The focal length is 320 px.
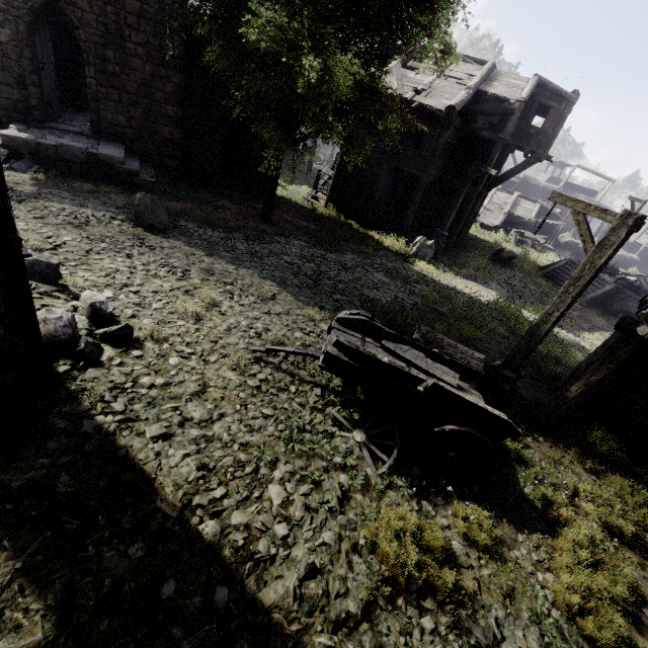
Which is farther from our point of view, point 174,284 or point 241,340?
point 174,284

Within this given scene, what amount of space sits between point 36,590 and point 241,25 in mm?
11481

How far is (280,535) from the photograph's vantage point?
3.36 meters

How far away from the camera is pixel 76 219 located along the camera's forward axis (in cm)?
860

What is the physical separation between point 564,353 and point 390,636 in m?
13.2

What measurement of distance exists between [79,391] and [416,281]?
39.5 feet

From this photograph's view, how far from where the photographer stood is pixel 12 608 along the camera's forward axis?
2342mm

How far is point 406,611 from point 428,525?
88 centimetres

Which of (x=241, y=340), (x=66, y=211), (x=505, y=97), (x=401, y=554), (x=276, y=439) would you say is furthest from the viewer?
(x=505, y=97)

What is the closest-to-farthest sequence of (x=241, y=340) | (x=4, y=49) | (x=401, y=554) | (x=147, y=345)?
(x=401, y=554) → (x=147, y=345) → (x=241, y=340) → (x=4, y=49)

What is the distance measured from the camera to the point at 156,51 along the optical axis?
12531 mm

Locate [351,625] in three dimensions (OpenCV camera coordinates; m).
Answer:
(0.25, 2.74, 2.94)

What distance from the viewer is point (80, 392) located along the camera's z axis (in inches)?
160

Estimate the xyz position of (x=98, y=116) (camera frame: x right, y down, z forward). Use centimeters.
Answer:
(-901, -828, 1296)

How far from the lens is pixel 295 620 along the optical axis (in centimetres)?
283

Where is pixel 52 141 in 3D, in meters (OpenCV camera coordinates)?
(-9.66, -6.50, 11.52)

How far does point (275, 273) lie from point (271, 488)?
6.75 metres

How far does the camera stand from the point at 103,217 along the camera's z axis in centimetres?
929

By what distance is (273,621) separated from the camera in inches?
109

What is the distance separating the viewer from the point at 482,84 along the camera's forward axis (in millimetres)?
17000

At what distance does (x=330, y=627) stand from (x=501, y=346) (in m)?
9.73

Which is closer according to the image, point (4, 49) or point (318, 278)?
point (318, 278)

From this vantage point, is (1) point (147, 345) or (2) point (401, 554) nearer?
(2) point (401, 554)
